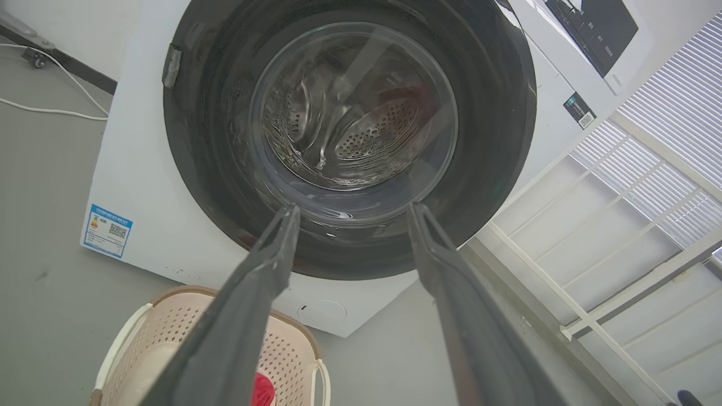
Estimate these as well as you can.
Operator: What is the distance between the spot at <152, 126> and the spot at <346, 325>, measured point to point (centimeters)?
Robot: Roughly 58.2 cm.
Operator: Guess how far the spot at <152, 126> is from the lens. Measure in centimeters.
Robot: 39.3 cm from the camera.
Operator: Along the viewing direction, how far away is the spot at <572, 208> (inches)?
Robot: It's about 64.9 in away.
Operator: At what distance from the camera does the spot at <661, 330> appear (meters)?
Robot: Somewhere near 1.377 m.
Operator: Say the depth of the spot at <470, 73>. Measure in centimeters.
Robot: Somewhere near 35.0 cm.
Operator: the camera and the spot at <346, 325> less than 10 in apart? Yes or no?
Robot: no
